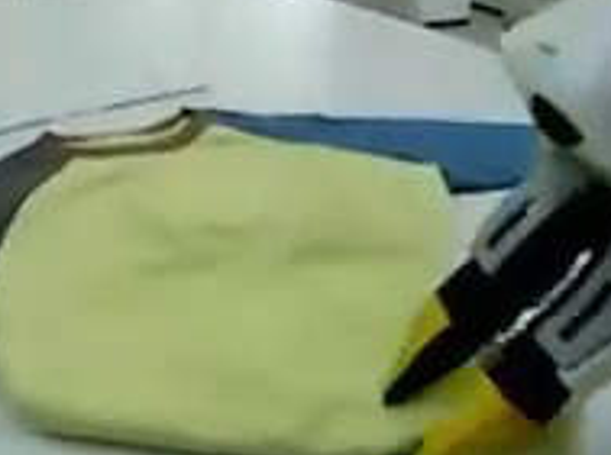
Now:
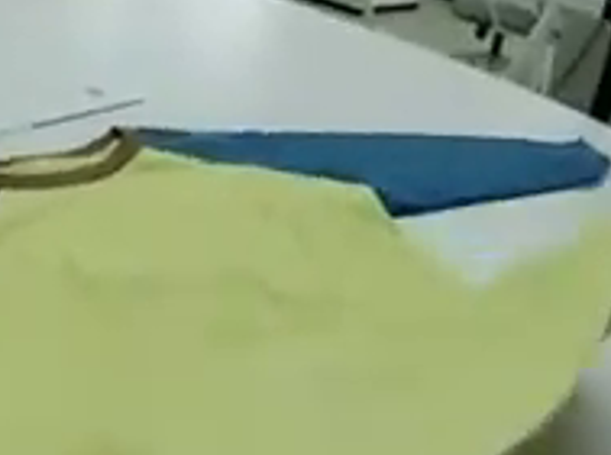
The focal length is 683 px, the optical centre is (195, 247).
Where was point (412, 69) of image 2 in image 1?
[471, 64]
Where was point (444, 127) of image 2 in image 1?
[501, 115]
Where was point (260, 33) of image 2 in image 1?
[320, 30]
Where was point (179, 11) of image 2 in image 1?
[240, 9]
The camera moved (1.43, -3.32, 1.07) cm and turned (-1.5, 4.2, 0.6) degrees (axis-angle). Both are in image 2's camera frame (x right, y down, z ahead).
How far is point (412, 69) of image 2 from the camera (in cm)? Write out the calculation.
Match in image 1: (471, 64)
Lens distortion: too large to triangulate
Depth by eye ≈ 78.1 cm
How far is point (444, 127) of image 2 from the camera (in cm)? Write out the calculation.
Match in image 1: (501, 115)
Lens distortion: too large to triangulate
Depth by eye ≈ 62.4 cm
